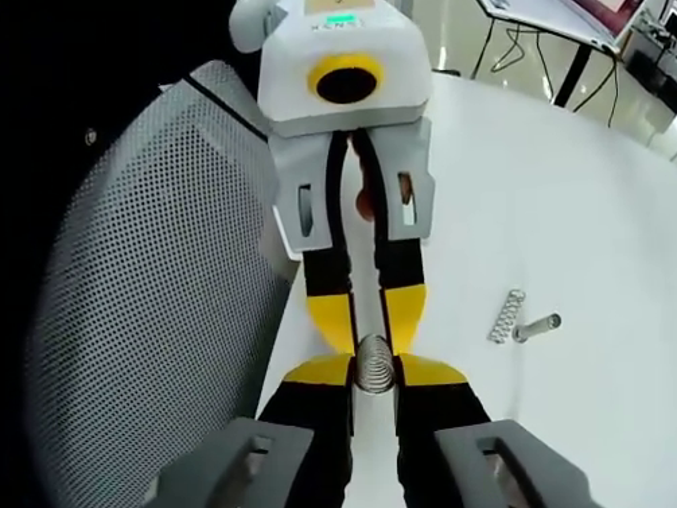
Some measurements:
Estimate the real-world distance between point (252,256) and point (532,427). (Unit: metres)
They're about 0.294 metres apart.
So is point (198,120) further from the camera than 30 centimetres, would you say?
no
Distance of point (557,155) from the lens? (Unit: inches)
11.5 inches or so.
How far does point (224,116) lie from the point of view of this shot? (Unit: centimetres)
Looks like 19.1 centimetres.
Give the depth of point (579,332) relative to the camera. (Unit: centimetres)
Approximately 19.9 centimetres.
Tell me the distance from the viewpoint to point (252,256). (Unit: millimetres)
245 millimetres or so.
